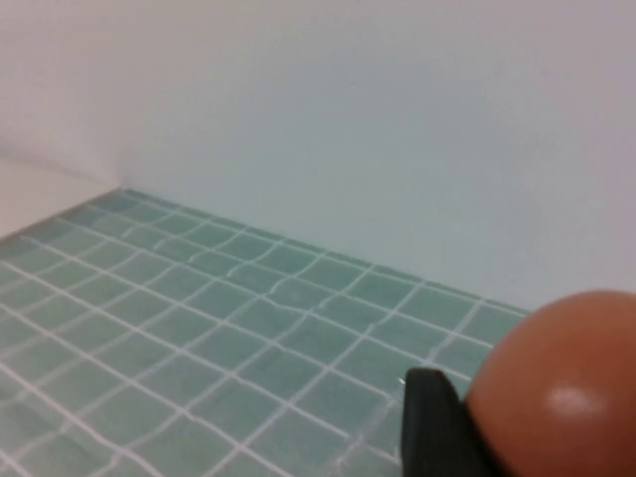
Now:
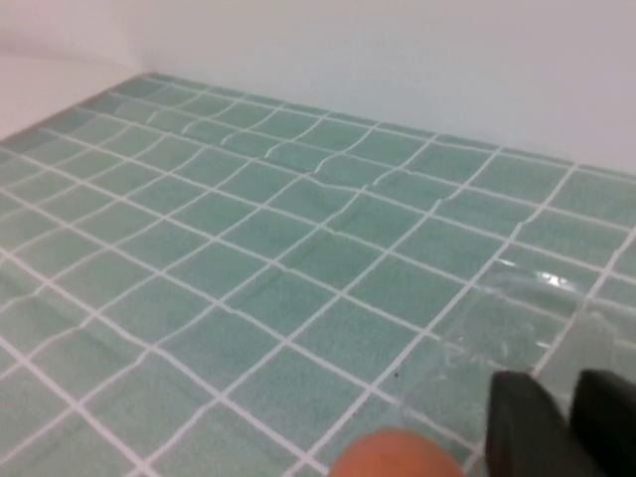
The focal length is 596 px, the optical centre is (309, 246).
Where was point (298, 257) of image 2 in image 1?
[253, 371]
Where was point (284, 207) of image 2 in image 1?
[243, 324]
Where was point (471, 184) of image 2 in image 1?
[399, 310]
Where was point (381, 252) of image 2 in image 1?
[322, 368]
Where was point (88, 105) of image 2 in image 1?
[67, 217]
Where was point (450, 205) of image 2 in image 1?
[381, 328]
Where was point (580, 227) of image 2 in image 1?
[483, 352]
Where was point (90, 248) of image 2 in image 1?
[69, 356]
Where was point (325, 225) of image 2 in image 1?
[277, 342]
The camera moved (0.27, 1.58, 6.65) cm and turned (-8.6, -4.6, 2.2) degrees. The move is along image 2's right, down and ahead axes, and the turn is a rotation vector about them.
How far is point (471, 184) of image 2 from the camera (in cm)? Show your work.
Same point in image 1: (399, 310)
Lens distortion: small
Without the rotation = (399, 310) rotated by (8.6, 4.6, -2.2) degrees = (449, 216)
Shift in y = 216 - 184 = 32 px
Pixels from centre = 216 - 246 = -30 px
Depth = (focal length * move down - pixels from centre * move ahead) / shift = (596 * 1.58 - (-30) * 6.65) / 32 = (941.68 - (-199.5)) / 32 = 1141.18 / 32 = 35.7 cm
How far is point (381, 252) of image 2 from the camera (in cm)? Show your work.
Same point in image 1: (322, 368)
Lens distortion: small
Without the rotation = (322, 368) rotated by (8.6, 4.6, -2.2) degrees = (372, 276)
Shift in y = 276 - 252 = 24 px
Pixels from centre = 276 - 246 = 30 px
Depth = (focal length * move down - pixels from centre * move ahead) / shift = (596 * 1.58 - 30 * 6.65) / 24 = (941.68 - 199.5) / 24 = 742.18 / 24 = 30.9 cm
